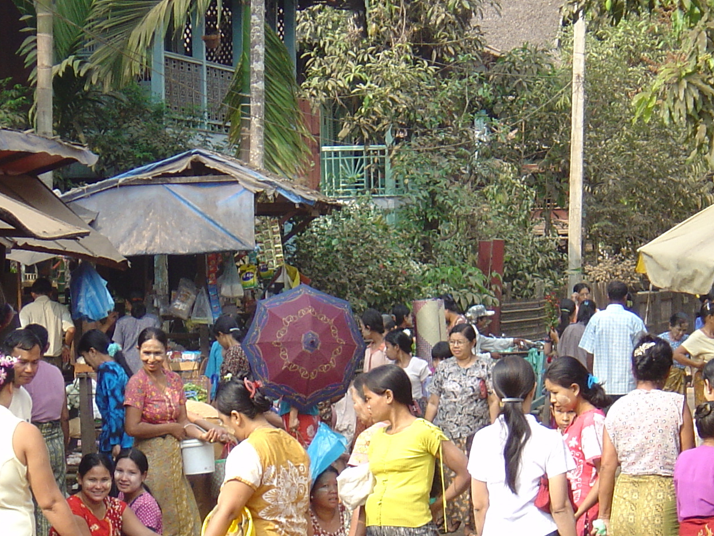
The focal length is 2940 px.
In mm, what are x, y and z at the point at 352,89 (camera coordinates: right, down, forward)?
(-74, -2869, 47183)

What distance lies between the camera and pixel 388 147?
48.1 m

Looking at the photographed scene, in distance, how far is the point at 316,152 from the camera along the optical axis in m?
49.5

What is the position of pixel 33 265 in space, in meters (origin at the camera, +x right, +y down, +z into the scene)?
(-3.75, -0.03, 34.01)

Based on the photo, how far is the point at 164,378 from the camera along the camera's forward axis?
19996 millimetres

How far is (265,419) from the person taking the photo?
12870mm

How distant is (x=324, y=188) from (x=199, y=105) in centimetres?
839

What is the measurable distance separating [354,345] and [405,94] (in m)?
25.9

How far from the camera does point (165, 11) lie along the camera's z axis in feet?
119

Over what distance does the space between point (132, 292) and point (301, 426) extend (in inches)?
700

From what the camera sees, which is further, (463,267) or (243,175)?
(463,267)

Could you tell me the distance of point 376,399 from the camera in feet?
43.9

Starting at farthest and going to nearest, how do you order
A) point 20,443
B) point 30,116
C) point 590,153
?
point 590,153 > point 30,116 > point 20,443

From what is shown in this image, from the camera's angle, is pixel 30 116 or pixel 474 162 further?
pixel 474 162

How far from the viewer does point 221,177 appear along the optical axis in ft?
99.8

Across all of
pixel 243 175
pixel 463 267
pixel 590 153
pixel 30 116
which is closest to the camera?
pixel 243 175

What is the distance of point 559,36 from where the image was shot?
6170cm

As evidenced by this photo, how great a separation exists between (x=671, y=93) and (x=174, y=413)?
20.1 feet

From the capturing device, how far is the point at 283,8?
1879 inches

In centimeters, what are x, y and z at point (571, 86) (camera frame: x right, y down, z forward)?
(399, -338, 5465)

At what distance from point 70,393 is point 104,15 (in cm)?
970

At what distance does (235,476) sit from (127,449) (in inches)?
261

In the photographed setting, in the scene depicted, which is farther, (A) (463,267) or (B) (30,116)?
(A) (463,267)
